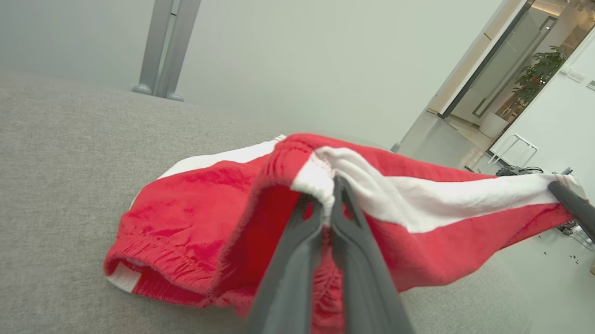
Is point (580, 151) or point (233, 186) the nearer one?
point (233, 186)

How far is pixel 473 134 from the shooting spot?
4198mm

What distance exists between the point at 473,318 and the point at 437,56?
952 millimetres

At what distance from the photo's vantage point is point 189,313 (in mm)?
197

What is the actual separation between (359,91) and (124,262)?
901mm

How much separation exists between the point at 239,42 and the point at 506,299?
749 mm

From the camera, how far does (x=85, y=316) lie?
6.69 inches

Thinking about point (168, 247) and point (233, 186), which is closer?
point (168, 247)

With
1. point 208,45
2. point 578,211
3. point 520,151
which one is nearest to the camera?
point 578,211

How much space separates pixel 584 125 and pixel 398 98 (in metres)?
3.22

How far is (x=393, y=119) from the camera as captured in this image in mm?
1144

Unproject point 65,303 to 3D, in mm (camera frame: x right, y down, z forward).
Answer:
(-139, 82, 170)

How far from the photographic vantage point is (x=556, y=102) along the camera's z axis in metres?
3.03

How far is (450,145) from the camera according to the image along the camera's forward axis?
10.742 feet

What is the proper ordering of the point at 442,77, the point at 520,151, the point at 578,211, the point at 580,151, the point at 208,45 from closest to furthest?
1. the point at 578,211
2. the point at 208,45
3. the point at 442,77
4. the point at 580,151
5. the point at 520,151

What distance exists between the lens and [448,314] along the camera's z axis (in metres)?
0.32

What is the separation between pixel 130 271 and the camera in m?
0.19

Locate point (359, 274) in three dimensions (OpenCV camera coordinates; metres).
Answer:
(0.015, 0.025, 0.065)

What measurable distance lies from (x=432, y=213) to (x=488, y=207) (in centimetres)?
6.3

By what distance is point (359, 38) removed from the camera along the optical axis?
0.82 metres

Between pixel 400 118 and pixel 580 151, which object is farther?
pixel 580 151

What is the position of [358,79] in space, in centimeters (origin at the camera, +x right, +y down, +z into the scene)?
(20.3, -29.1, 92.5)

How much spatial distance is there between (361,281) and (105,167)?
0.890 feet
